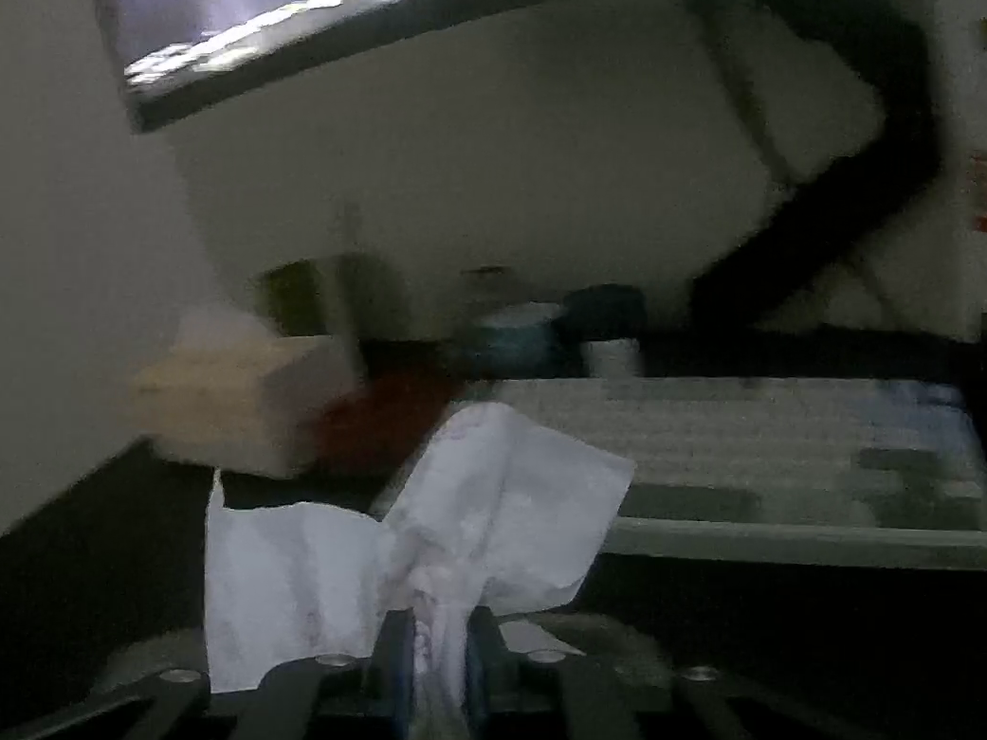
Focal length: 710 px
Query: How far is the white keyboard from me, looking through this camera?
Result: 310mm
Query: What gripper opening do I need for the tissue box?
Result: 90mm
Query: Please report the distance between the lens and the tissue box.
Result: 446mm
